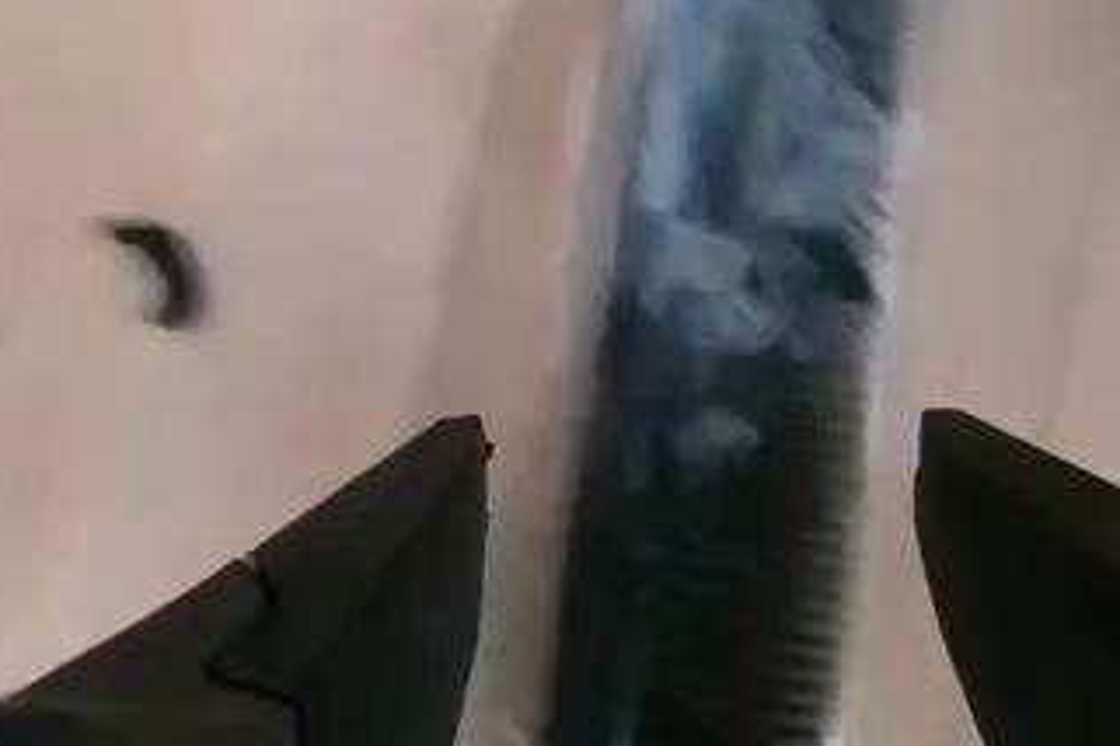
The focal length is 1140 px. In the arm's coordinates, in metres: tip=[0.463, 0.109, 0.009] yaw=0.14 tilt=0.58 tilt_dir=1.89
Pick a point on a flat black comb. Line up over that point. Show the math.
Flat black comb: pixel (730, 224)
Going straight down, the gripper lands at: (724, 461)
Offset right in the image ≈ 0.001 m
Offset up in the image ≈ 0.025 m
Image right, in the arm's axes = (cos(yaw), sin(yaw)) = (cos(0.14), sin(0.14)) = (0.990, 0.140)
Image up, in the arm's axes = (-sin(yaw), cos(yaw)) = (-0.140, 0.990)
Move = offset right × image right + offset up × image up = 0.001 × (0.990, 0.140) + 0.025 × (-0.140, 0.990) = (-0.003, 0.025) m
Target = tip + move = (0.463, 0.109) + (-0.003, 0.025) = (0.460, 0.134) m
Distance to move = √((-0.003)² + 0.025²) = 0.025 m
Lined up before the move (within 0.02 m)? 0.025 ≥ 0.02, so no
